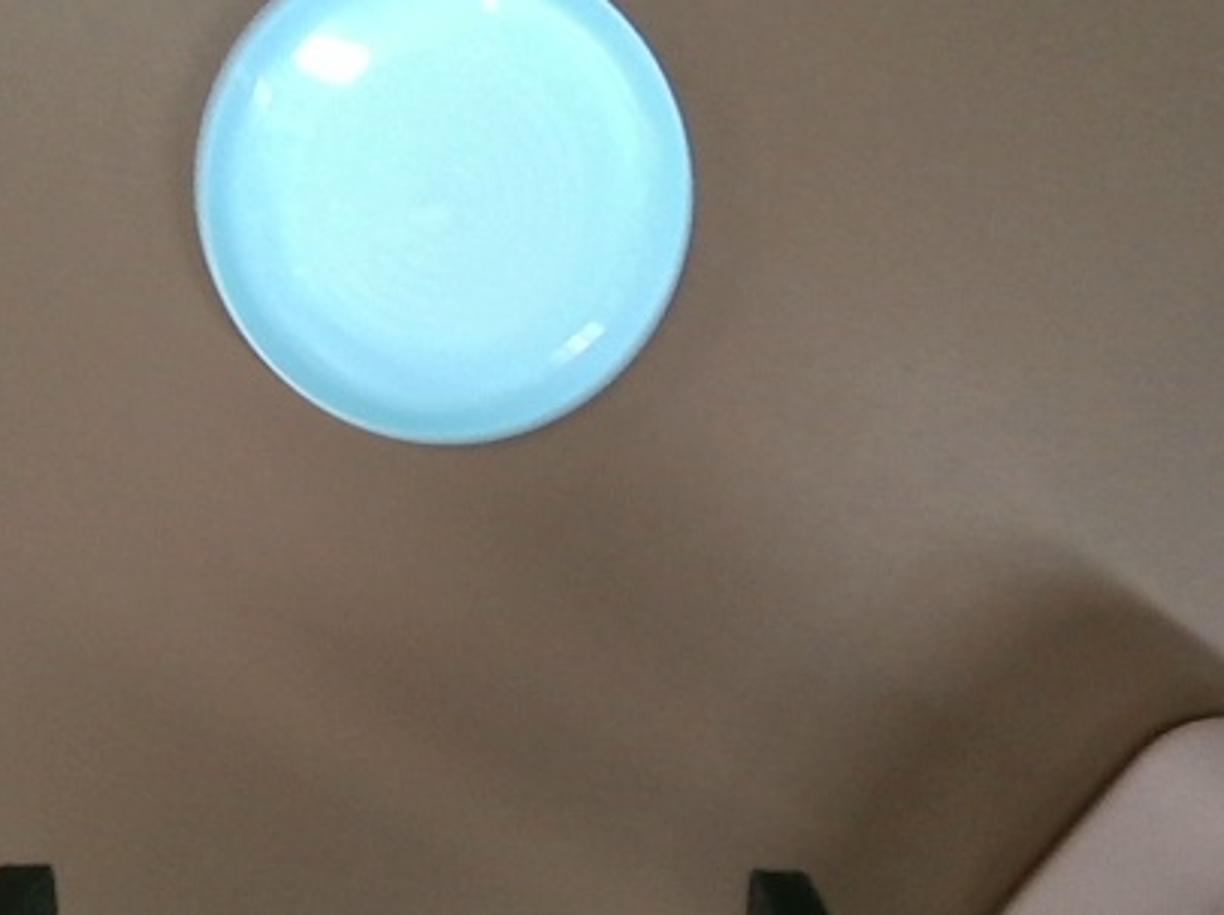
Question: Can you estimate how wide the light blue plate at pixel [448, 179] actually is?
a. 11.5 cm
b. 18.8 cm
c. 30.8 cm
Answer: b.

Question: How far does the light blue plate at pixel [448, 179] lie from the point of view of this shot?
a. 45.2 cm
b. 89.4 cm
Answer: a.

